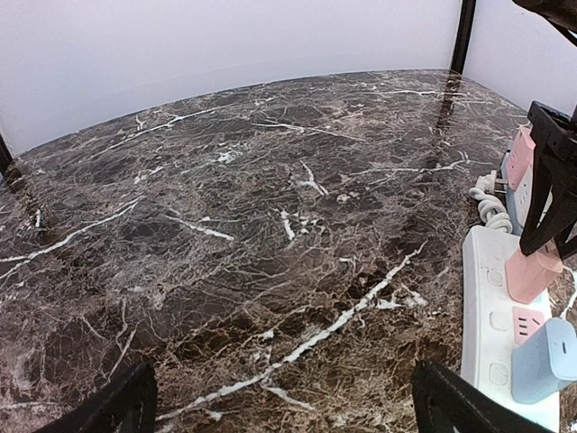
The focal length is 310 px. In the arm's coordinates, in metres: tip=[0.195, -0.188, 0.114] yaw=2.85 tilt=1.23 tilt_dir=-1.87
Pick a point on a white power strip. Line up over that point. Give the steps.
White power strip: at (489, 329)
Where the gripper would land: (286, 426)
Error right in the image ≈ 0.146 m
Error up in the image ≈ 0.044 m
Image right, in the arm's axes = (cos(yaw), sin(yaw)) = (cos(2.85), sin(2.85)) = (-0.958, 0.287)
Image up, in the arm's axes = (-sin(yaw), cos(yaw)) = (-0.287, -0.958)
Move = error right × image right + error up × image up = 0.146 × (-0.958, 0.287) + 0.044 × (-0.287, -0.958) = (-0.152, 0.000) m
Target = tip + move = (0.195, -0.188) + (-0.152, 0.000) = (0.043, -0.188) m
Distance to move = √((-0.152)² + 0.000²) = 0.152 m
Already lined up (within 0.02 m)? 0.152 ≥ 0.02, so no
